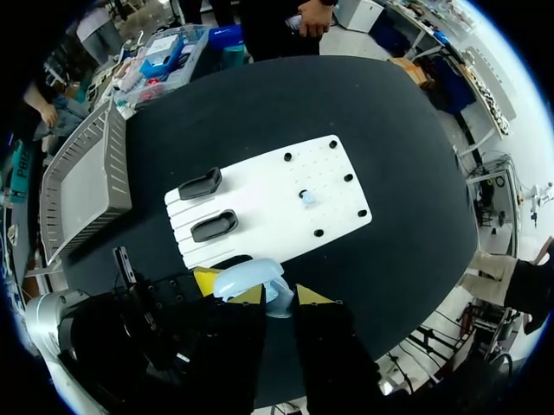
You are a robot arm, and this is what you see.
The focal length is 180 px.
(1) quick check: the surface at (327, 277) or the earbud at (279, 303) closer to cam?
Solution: The earbud at (279, 303).
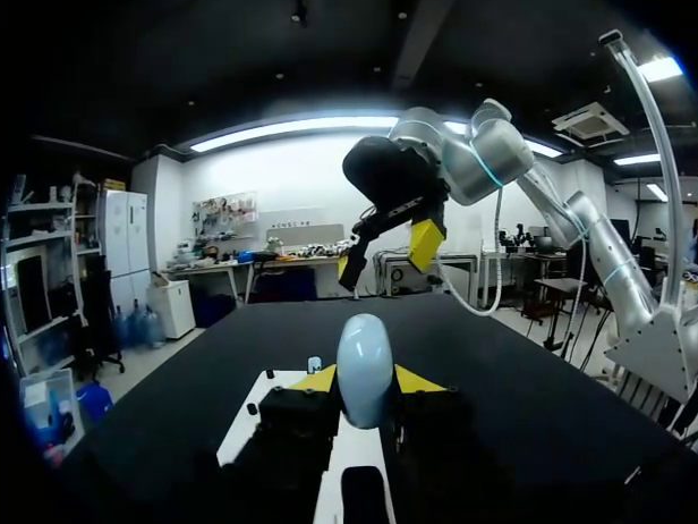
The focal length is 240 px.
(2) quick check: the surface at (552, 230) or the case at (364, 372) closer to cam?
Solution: The case at (364, 372).
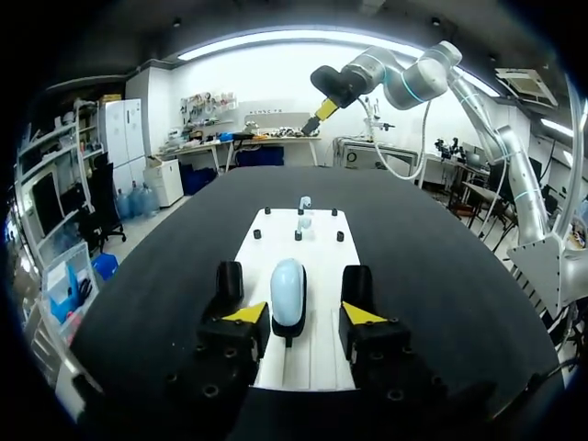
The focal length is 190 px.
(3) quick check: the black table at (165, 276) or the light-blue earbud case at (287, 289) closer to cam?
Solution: The light-blue earbud case.
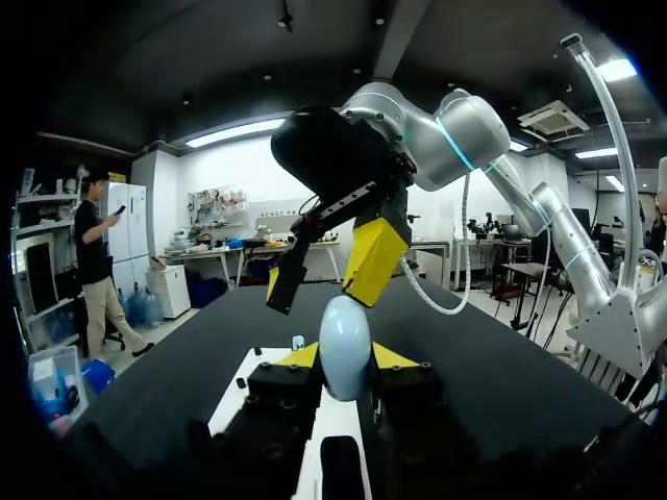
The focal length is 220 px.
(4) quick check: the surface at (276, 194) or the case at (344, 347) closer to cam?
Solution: The case at (344, 347).
